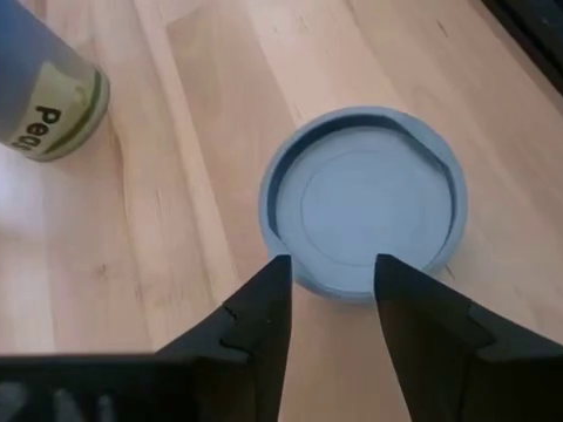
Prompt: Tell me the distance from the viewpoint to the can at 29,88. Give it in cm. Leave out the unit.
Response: 18.7

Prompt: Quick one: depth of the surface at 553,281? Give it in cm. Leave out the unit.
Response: 12.4

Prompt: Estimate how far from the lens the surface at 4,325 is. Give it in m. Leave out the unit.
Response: 0.197

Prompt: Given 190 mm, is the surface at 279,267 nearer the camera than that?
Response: Yes.

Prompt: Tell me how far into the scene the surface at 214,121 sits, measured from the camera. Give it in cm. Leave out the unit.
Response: 19.7

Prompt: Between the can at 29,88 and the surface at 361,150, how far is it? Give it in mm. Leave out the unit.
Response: 162

